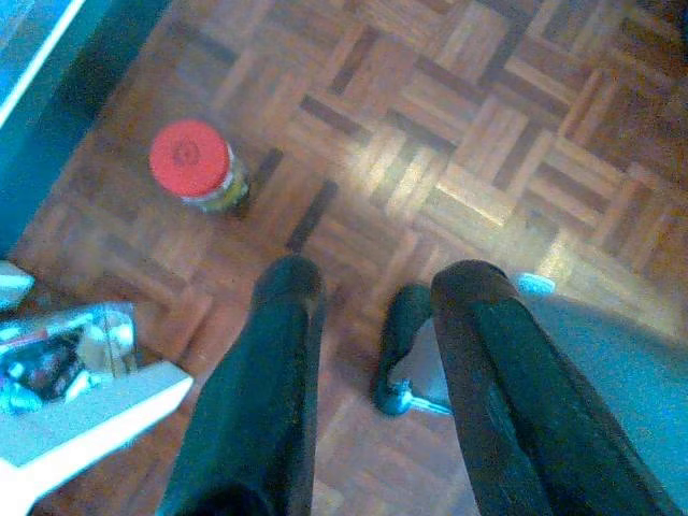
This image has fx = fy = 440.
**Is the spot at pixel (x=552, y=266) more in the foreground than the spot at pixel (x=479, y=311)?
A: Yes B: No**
B

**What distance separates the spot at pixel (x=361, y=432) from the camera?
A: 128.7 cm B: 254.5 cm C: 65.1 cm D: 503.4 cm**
C

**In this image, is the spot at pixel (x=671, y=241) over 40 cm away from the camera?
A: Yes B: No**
A

